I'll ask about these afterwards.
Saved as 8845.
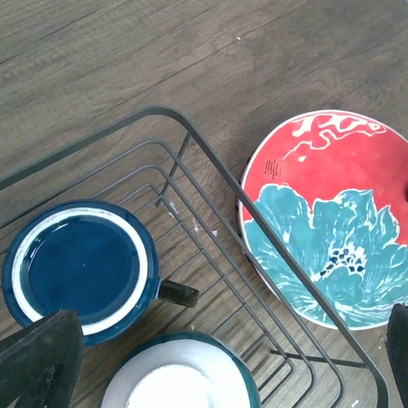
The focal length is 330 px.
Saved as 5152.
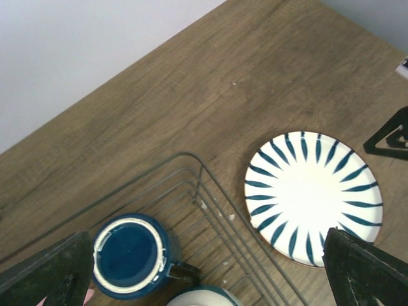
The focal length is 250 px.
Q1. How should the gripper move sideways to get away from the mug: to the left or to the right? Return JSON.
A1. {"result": "right"}

